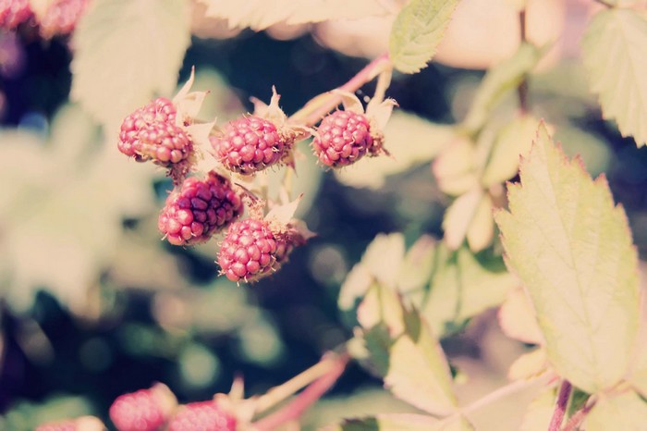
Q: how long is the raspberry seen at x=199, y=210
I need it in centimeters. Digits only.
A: 1.9
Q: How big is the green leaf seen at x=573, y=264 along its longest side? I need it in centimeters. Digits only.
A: 5.8
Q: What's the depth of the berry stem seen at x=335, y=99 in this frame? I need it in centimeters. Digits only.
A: 23.7
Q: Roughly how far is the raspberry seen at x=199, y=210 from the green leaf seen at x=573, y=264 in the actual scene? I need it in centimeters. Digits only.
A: 8.4
